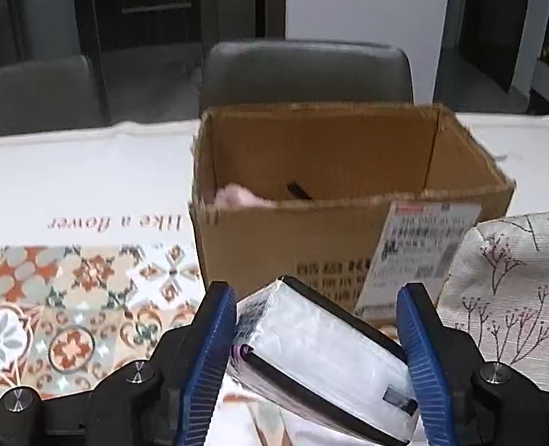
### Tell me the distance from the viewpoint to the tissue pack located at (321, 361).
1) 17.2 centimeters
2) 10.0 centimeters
2)

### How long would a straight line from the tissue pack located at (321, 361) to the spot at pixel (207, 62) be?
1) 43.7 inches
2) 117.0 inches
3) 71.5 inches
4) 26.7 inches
4)

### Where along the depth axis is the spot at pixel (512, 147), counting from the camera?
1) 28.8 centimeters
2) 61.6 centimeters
2)

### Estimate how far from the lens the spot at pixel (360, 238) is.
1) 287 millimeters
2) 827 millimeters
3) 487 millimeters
1)

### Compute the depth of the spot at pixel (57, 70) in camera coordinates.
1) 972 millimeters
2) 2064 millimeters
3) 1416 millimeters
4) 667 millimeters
4)

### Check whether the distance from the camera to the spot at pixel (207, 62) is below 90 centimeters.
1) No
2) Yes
2)

